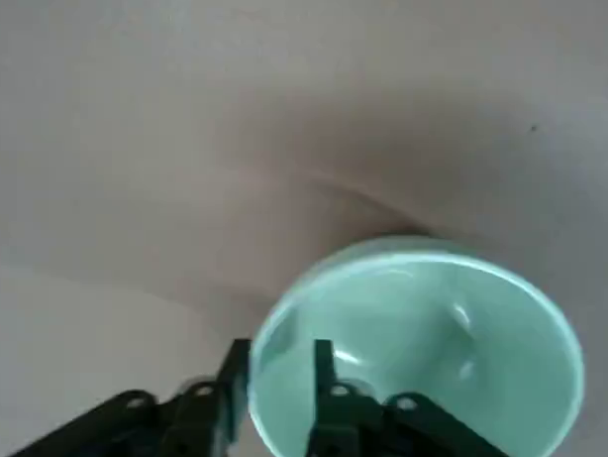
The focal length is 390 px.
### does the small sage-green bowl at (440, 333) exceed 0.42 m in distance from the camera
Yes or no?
no

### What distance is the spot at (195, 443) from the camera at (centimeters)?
7.9 cm

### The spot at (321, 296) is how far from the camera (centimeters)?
17.1 cm

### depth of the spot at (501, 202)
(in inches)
6.6 in

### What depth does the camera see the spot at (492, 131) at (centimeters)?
15.8 cm

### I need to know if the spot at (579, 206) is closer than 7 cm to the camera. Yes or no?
no

